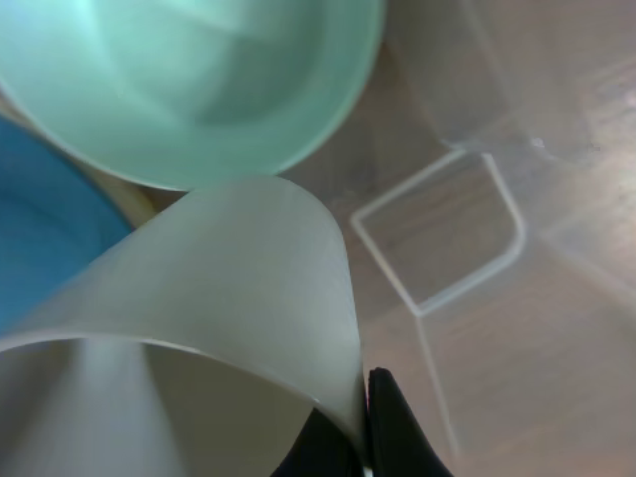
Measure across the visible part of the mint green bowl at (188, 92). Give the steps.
Physical size ~ 10.6 cm
Edges: (5, 94), (358, 94)
Size in pixels = 358 - 5 = 353 px
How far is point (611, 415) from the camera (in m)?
0.289
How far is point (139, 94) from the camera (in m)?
0.170
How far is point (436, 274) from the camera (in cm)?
23.9
